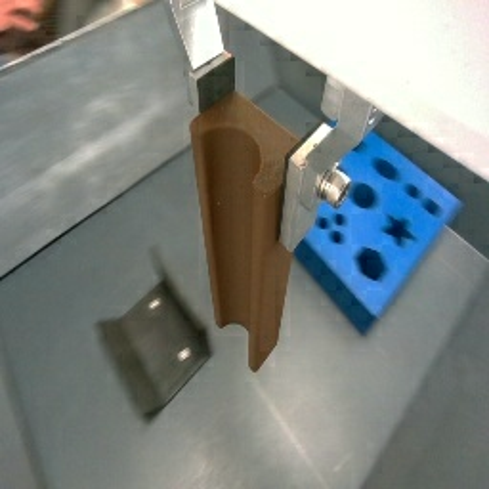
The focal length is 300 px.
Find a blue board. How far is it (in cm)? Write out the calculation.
Position in the image: (360, 253)
Opposite edges: (325, 287), (413, 167)
Size in the image = sqrt((413 - 325)^2 + (287 - 167)^2) = 149 px
Physical size ≈ 22.8 cm
Distance = focal length * physical size / size in the image = 300 * 22.8 / 149 = 45.9 cm
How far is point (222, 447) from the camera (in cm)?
36.3
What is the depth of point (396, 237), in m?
0.47
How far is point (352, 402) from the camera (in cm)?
38.5
